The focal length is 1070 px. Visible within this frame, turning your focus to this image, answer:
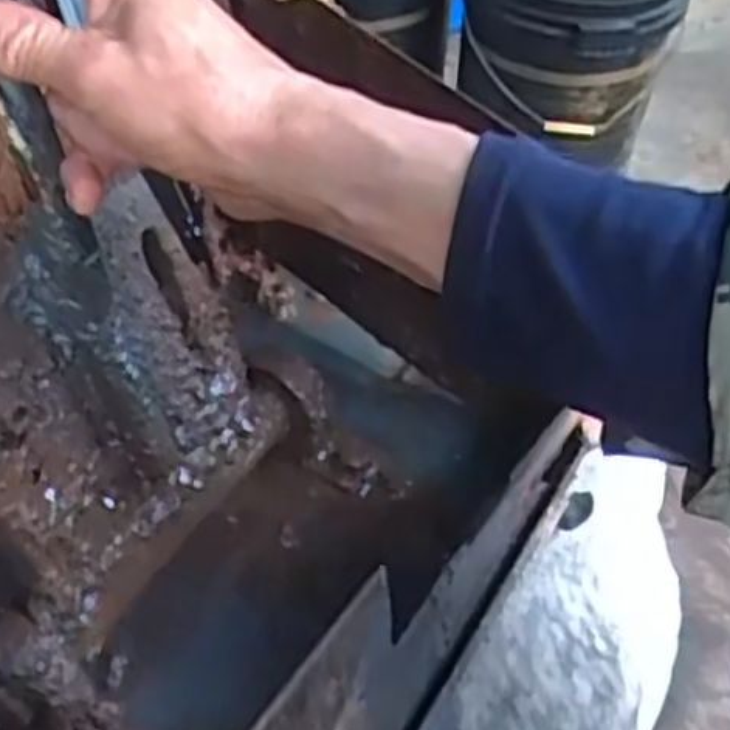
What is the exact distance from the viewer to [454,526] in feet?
1.970

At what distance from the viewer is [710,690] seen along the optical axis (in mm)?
1315

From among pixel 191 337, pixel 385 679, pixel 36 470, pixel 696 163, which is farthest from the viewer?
pixel 696 163

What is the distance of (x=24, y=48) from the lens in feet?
1.115

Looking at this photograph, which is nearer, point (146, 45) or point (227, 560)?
point (146, 45)

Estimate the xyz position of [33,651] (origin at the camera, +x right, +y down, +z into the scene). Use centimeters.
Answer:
(-14.8, 12.8, 47.6)

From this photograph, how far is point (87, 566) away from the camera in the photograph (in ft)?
1.644

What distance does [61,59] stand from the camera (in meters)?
0.335

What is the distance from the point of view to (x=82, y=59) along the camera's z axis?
0.334m

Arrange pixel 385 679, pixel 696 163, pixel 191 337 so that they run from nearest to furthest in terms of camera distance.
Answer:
pixel 385 679 → pixel 191 337 → pixel 696 163

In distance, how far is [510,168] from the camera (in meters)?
0.330

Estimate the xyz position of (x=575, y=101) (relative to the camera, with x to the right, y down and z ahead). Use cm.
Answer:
(33.8, -42.4, 171.3)

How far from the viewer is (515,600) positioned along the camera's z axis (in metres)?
0.524

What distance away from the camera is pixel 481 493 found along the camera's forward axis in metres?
0.612

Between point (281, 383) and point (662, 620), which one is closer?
point (281, 383)

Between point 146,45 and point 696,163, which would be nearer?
point 146,45

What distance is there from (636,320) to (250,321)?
0.428 m

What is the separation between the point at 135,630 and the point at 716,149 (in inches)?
75.02

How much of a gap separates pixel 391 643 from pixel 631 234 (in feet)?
0.597

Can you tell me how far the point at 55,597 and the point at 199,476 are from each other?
0.097 metres

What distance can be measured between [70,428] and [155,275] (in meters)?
0.084

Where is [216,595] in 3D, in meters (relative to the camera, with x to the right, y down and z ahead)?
(-0.077, 0.119, 0.556)

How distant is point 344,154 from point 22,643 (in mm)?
279
